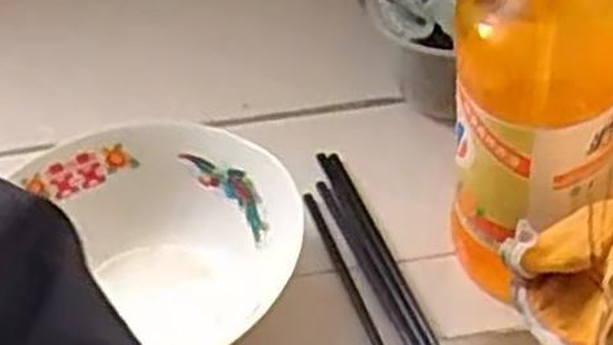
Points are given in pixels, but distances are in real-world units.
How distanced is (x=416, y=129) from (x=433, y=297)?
0.154 m

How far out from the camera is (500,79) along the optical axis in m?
0.526

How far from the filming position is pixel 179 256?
25.50 inches

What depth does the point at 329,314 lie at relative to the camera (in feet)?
1.981

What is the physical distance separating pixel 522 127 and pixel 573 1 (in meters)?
0.067

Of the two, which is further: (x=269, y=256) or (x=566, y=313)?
(x=269, y=256)

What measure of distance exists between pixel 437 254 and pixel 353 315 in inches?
2.77

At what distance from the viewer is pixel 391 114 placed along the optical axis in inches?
28.97

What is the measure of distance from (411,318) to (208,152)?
167 millimetres

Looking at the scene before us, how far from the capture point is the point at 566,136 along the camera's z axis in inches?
19.74

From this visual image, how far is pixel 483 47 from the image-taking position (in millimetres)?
514

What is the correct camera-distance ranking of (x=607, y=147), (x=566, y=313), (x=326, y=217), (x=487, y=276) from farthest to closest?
1. (x=326, y=217)
2. (x=487, y=276)
3. (x=607, y=147)
4. (x=566, y=313)

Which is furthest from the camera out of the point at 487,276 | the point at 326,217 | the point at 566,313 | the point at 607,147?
the point at 326,217

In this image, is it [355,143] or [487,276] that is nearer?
[487,276]

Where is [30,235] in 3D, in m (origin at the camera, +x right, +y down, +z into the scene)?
(-0.091, 0.021, 0.337)

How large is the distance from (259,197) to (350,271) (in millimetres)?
74

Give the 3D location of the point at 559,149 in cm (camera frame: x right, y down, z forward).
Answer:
(13.1, -1.2, 50.8)

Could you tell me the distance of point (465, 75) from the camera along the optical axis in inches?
20.83

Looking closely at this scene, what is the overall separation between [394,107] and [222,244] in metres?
0.187

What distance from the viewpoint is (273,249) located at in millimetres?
615

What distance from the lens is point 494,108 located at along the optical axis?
20.87 inches

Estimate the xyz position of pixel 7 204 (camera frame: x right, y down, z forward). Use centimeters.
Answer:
(-10.0, 1.1, 33.9)
